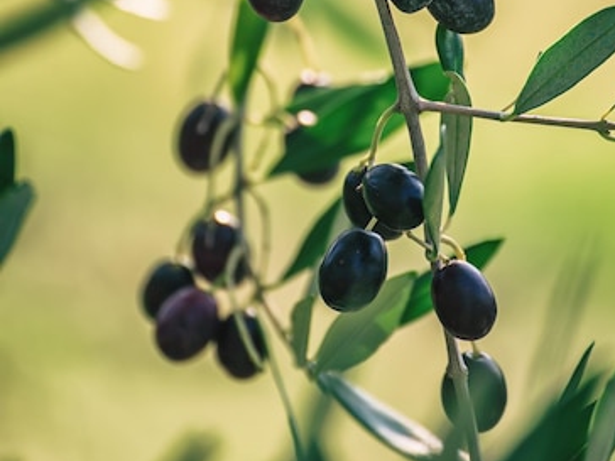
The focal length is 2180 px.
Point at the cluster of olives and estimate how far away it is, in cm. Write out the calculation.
Location: (205, 267)
Opposite edges: (201, 102), (232, 375)
Size in pixels = sqrt((232 - 201)**2 + (375 - 102)**2) = 275 px
Physical size ~ 6.8 cm
Distance from the camera = focal length * physical size / size in pixels = 2180 * 6.8 / 275 = 53.9 cm
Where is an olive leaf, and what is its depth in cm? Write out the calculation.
Location: (382, 419)
Opposite edges: (318, 375), (438, 456)
Size in pixels = sqrt((438 - 318)**2 + (456 - 375)**2) = 145 px
Physical size ~ 3.2 cm
Distance from the camera = focal length * physical size / size in pixels = 2180 * 3.2 / 145 = 48.1 cm
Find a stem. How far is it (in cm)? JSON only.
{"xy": [544, 122], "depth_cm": 42.6}
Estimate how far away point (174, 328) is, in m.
0.529
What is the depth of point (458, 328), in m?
0.417
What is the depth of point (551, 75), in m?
0.438
